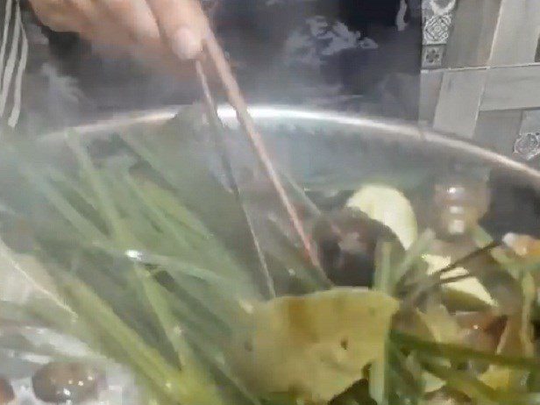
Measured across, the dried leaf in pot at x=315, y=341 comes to 0.050 metres.
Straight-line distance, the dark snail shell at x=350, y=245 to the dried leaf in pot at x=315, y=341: 0.132 metres.
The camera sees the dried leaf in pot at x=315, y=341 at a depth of 0.663 metres.
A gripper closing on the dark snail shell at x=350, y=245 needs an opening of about 0.045 metres.
